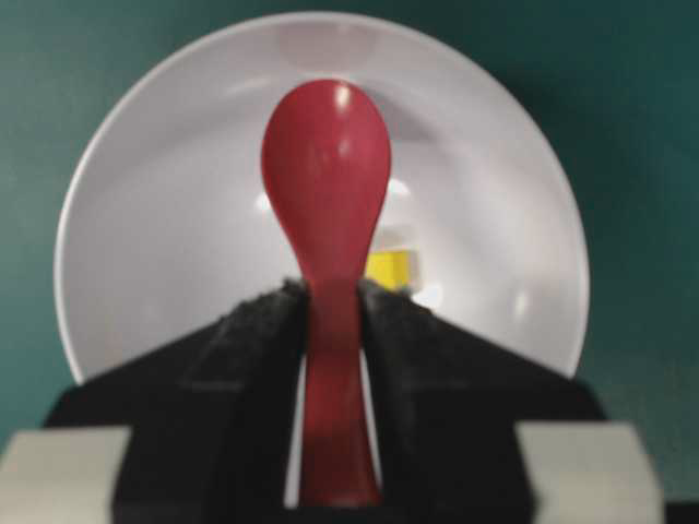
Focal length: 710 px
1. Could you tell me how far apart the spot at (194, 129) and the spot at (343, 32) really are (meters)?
It comes to 0.061 meters.
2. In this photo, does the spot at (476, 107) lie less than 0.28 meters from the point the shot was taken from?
yes
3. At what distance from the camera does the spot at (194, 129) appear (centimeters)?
Approximately 23.8 centimeters.
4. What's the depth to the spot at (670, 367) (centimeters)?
Depth: 26.9 centimeters.
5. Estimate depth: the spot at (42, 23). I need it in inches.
11.2 inches, roughly.
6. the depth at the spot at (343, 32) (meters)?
Maybe 0.211 meters.
